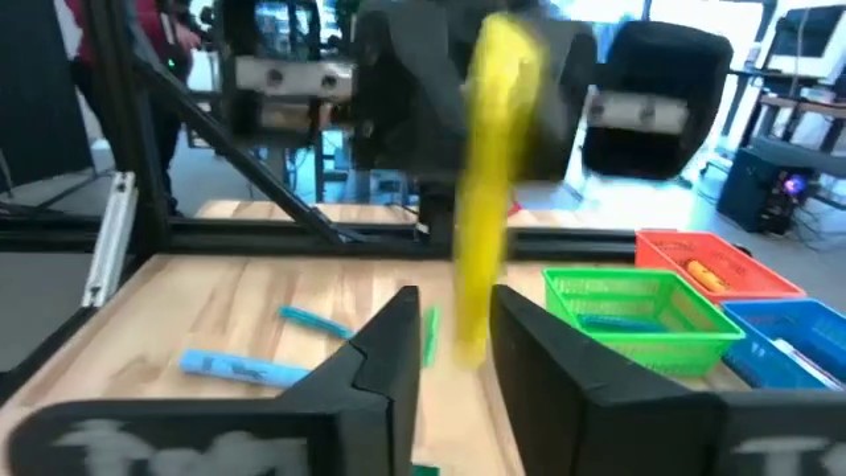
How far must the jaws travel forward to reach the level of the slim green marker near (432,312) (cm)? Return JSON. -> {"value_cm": 30.7}
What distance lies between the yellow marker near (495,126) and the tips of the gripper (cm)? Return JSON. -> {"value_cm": 4.5}
